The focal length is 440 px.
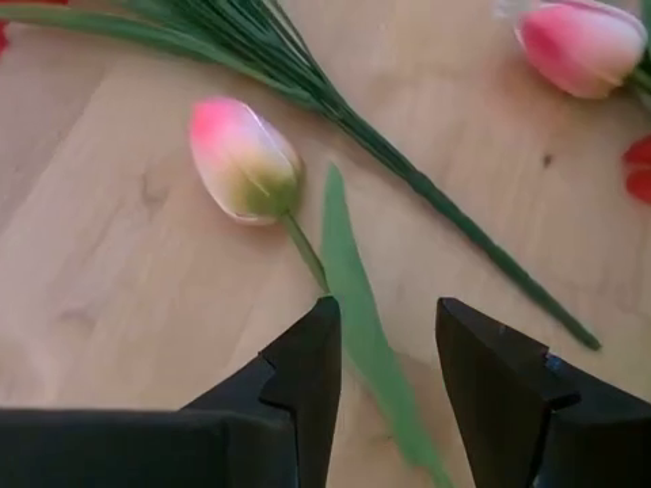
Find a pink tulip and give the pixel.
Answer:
(243, 160)

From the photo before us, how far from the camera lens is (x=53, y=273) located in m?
0.158

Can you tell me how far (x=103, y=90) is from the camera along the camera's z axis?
0.579 feet

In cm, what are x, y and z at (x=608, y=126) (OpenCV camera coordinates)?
(11.3, -4.7, 16.9)

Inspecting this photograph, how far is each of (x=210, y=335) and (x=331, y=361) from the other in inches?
3.04

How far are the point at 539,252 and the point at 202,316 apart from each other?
4.81 inches

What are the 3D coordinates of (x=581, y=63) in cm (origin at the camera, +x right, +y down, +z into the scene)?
(9.2, -6.5, 15.3)

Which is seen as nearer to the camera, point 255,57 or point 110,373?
point 110,373

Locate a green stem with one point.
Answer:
[372,338]

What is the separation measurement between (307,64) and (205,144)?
5.8 centimetres

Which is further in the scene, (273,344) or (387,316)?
(387,316)

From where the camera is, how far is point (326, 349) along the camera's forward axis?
3.17 inches

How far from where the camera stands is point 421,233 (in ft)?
0.522

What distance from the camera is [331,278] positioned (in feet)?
0.504

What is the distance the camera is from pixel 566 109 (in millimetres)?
172

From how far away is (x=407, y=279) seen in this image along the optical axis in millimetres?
155

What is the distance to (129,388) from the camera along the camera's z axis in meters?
0.147

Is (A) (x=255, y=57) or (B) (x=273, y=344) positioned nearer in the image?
(B) (x=273, y=344)

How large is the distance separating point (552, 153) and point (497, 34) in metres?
0.057
